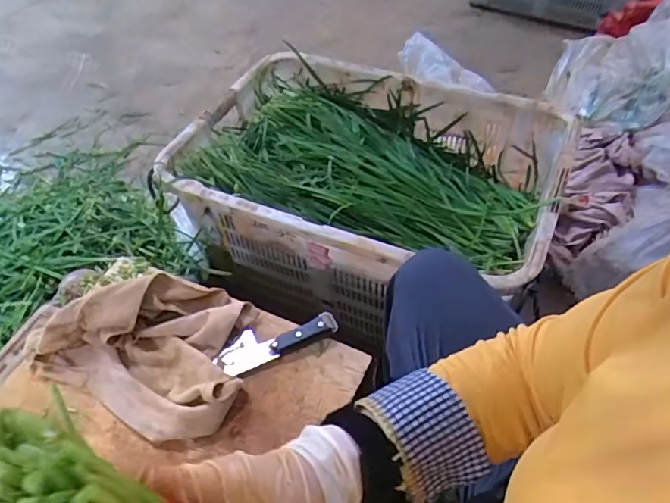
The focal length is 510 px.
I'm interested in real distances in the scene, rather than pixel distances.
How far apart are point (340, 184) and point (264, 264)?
0.208 meters

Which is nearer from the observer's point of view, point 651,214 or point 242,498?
point 242,498

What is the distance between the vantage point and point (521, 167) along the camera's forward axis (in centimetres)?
110.0

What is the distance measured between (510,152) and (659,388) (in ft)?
3.056

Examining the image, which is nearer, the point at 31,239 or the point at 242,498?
the point at 242,498

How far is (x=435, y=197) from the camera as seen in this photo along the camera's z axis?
38.63 inches

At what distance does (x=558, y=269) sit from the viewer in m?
1.041

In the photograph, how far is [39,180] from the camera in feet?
4.673

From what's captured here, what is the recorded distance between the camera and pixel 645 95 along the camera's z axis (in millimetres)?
1280

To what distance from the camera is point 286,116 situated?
1033 mm

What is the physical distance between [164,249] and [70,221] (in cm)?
18.8

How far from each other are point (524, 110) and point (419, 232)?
0.368m

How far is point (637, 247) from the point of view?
986mm

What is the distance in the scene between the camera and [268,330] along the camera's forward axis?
668mm

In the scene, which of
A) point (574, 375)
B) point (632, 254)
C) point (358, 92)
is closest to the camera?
point (574, 375)

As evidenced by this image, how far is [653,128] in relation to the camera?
1.210 metres

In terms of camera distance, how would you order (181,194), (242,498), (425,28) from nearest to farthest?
1. (242,498)
2. (181,194)
3. (425,28)

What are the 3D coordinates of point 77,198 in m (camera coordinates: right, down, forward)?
(-0.522, -0.108, 1.028)

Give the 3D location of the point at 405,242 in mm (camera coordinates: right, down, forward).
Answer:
(124, -17, 886)

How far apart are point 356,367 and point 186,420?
0.208m

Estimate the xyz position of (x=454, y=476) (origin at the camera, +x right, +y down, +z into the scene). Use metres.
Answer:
(0.083, 0.156, 0.351)

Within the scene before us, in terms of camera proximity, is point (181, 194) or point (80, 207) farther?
point (80, 207)

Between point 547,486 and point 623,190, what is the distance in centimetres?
114.7
